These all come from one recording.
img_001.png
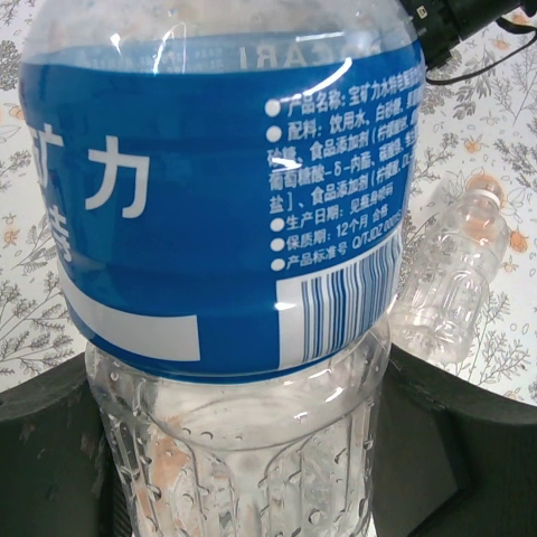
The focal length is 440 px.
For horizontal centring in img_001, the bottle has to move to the left.
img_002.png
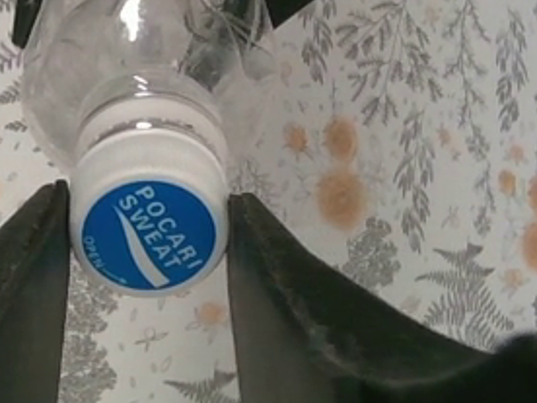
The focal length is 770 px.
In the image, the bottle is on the left.
